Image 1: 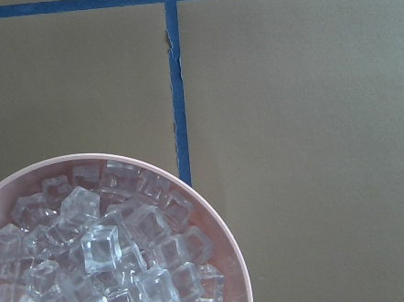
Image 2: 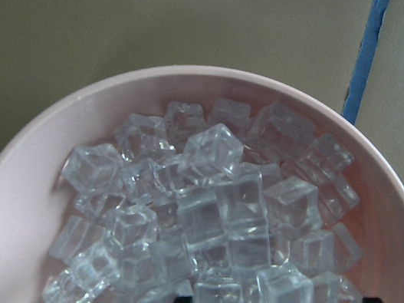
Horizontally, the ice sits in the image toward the right.
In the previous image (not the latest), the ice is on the left.
